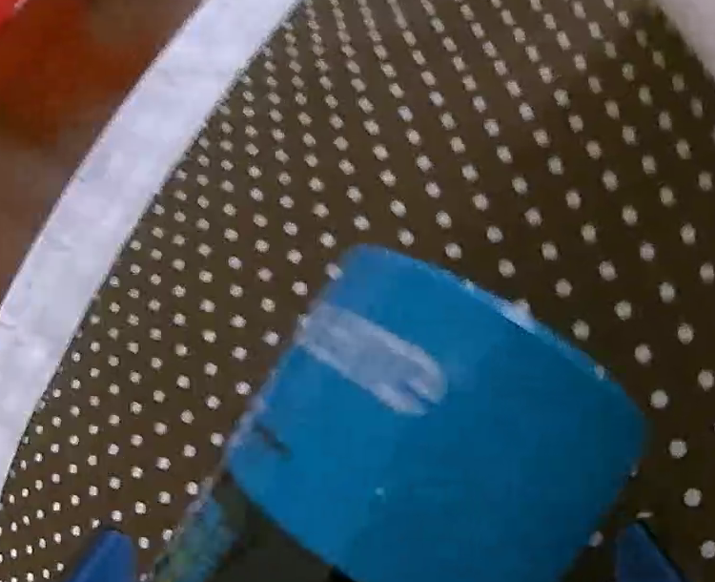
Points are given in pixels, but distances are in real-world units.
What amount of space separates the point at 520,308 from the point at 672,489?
56 mm

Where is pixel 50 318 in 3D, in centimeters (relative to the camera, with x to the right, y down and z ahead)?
(-13.6, 0.9, 23.4)

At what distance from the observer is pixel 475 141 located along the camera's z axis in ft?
0.55

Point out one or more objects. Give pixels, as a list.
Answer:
- blue band (425,450)

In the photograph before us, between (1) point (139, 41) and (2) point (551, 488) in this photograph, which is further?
(1) point (139, 41)

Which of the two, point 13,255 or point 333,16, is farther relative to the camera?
point 13,255

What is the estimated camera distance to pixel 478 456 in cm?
7.4

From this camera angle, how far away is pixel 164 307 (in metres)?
0.20

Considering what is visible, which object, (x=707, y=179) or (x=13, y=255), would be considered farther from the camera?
(x=13, y=255)

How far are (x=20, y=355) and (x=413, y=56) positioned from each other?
20.9 cm

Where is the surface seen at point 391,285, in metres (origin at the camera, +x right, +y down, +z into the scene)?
(0.005, -0.001, 0.084)

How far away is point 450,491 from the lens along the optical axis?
2.90 inches

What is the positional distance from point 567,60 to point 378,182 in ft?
0.23

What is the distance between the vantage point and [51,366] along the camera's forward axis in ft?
0.72

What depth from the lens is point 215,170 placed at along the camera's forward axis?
0.22 metres

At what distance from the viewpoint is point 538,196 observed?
0.491 feet

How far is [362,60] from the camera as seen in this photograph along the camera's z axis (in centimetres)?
20.7
